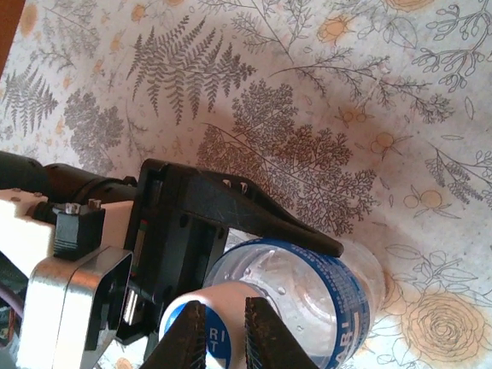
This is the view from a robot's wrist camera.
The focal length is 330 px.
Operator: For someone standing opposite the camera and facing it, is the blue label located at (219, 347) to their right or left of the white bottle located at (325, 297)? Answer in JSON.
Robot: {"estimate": "right"}
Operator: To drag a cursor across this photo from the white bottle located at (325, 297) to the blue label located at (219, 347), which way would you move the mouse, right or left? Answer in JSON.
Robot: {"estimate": "left"}
